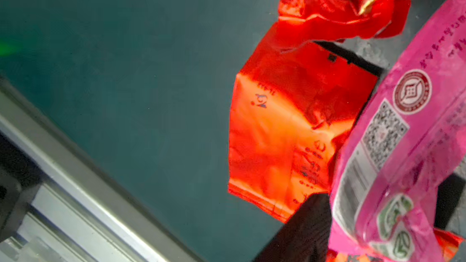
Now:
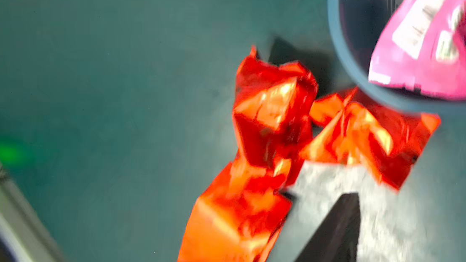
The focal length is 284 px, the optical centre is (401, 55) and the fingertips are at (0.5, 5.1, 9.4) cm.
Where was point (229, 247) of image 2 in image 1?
[297, 137]
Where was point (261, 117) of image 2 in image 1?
out of view
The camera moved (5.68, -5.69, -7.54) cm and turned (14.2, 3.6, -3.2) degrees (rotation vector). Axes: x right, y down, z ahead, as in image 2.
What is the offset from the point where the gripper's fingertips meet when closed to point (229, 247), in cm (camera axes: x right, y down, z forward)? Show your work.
Match in image 1: (297, 137)
Lens distortion: small, but non-square pixels can throw off triangulation
Estimated depth ≈ 18.7 cm
Right of the camera ≈ -11.4 cm
Down from the camera ≈ 11.8 cm
Offset = (right, down, depth) - fingertips = (-11.4, 11.8, 18.7) - (0.5, 5.1, 9.4) = (-11.9, 6.7, 9.3) cm
Would closing now pinch that exact spot? no
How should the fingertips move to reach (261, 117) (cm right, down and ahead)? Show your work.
Match in image 1: out of view, so can't triangulate
Estimated depth ≈ 17.1 cm
Right of the camera ≈ -8.5 cm
Down from the camera ≈ 3.5 cm
Offset = (right, down, depth) - fingertips = (-8.5, 3.5, 17.1) - (0.5, 5.1, 9.4) = (-9.0, -1.6, 7.7) cm
Would closing now pinch that exact spot? no
